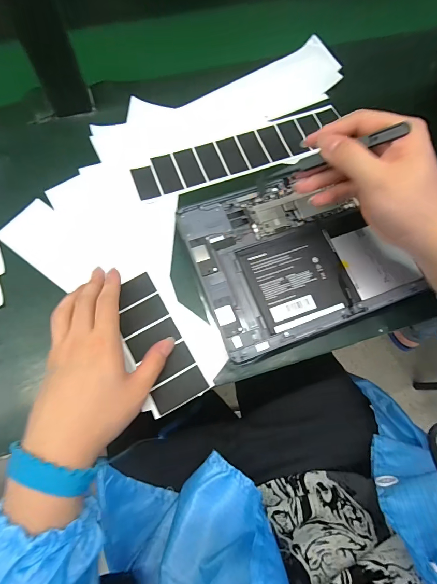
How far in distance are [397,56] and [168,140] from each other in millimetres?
371

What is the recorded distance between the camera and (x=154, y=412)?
28.6cm

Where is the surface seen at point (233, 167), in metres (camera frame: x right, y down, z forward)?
(0.018, -0.146, 0.381)

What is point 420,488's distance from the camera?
0.927ft

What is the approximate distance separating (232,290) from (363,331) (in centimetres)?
13.6

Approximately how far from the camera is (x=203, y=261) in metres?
0.321

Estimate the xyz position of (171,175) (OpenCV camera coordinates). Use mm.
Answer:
(-53, -133, 372)

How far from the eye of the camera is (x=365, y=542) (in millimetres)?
271

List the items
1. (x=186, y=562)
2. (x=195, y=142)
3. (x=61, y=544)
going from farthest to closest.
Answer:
(x=195, y=142) → (x=186, y=562) → (x=61, y=544)

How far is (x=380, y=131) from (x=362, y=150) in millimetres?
23

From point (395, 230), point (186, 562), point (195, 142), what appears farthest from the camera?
point (195, 142)

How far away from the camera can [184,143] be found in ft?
1.261

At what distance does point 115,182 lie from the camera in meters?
0.361

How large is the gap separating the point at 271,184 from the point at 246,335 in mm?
169

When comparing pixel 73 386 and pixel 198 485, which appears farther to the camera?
pixel 198 485

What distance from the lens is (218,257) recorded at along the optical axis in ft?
1.070

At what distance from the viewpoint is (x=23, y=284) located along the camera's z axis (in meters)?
0.326

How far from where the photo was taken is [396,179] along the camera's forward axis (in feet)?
0.779

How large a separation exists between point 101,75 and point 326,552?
166.4cm

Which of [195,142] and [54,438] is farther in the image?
[195,142]

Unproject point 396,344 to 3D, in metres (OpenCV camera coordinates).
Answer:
(0.555, 0.162, 1.017)

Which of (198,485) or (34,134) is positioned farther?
(34,134)

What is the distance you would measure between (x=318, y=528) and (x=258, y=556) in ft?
0.259
